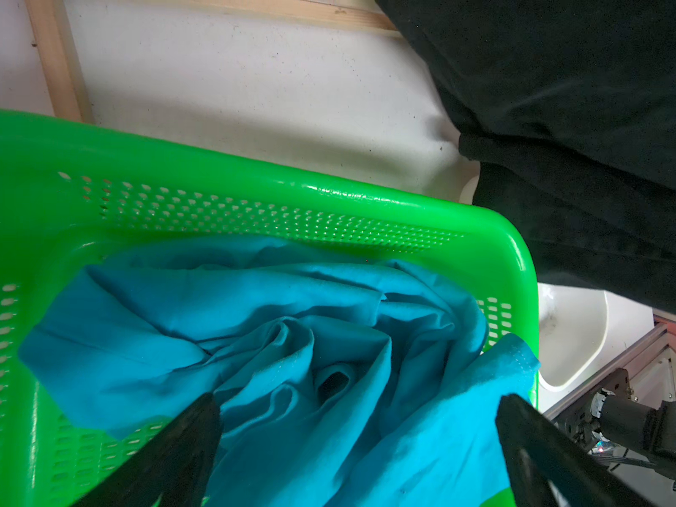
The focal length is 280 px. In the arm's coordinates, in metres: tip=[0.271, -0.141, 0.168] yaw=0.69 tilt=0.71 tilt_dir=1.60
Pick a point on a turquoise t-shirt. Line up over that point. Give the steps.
Turquoise t-shirt: at (255, 329)
Where the gripper would land: (299, 357)
Error right in the picture ~ -0.020 m
Error up in the picture ~ 0.012 m
Picture right, in the arm's axes = (cos(yaw), sin(yaw)) = (cos(0.69), sin(0.69)) = (0.771, 0.637)
Picture up, in the arm's axes = (-sin(yaw), cos(yaw)) = (-0.637, 0.771)
Move = error right * picture right + error up * picture up = -0.020 * (0.771, 0.637) + 0.012 * (-0.637, 0.771) = (-0.023, -0.003) m
Goal = tip + move = (0.271, -0.141) + (-0.023, -0.003) = (0.248, -0.144) m
Length of the move = sqrt((-0.023)**2 + (-0.003)**2) = 0.023 m
Lined up already (within 0.02 m)? 0.023 >= 0.02, so no
